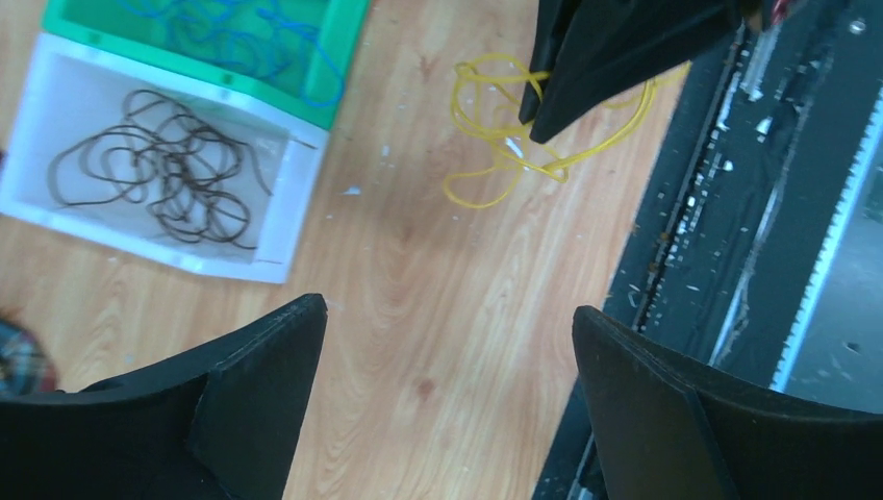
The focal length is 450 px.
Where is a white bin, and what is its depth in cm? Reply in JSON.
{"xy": [83, 78], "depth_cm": 30.4}
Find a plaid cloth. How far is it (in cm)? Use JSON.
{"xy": [28, 375], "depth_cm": 35.6}
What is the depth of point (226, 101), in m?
0.29
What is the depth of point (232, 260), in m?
0.32
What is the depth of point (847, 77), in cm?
36.5
